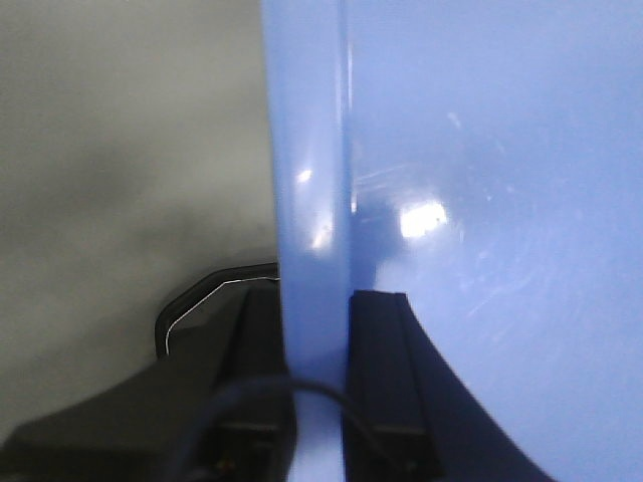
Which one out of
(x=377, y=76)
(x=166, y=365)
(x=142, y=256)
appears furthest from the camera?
(x=142, y=256)

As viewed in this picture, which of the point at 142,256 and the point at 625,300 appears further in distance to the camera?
the point at 142,256

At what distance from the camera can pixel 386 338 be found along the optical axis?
90mm

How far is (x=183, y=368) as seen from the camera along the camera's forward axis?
7.9 cm

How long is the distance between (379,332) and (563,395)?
3.84 inches

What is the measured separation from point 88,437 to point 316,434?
0.044m

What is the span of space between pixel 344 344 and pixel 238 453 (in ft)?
0.086

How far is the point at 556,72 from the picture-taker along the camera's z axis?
0.139 m

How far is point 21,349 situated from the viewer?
97.4 centimetres

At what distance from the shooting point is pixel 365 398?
0.245 feet

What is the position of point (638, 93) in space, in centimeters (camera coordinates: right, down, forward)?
(9.4, -3.6, 14.2)

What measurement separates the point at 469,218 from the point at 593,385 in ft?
0.218

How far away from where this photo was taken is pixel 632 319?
0.497 ft

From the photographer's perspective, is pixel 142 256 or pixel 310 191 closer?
pixel 310 191

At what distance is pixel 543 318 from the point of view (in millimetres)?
151

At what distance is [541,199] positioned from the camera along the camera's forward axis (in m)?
0.146

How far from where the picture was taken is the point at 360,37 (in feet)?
0.431

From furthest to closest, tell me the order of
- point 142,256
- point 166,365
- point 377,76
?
point 142,256
point 377,76
point 166,365

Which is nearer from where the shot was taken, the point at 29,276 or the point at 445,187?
the point at 445,187

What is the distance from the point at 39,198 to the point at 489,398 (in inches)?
35.30

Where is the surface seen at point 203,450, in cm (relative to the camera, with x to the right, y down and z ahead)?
(-1.4, 3.1, 6.6)

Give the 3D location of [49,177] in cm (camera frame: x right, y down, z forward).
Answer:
(-45.3, -7.3, 87.1)

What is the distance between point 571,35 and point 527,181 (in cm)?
4.1
